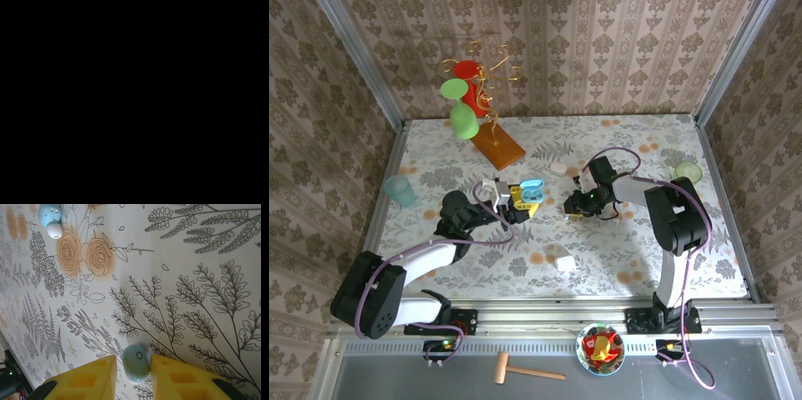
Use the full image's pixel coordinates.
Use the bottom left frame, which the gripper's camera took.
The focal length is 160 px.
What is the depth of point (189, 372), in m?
0.070
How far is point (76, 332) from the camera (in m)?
0.158
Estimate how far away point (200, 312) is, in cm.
7.3
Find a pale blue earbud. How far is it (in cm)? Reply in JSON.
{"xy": [136, 362], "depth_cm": 9.3}
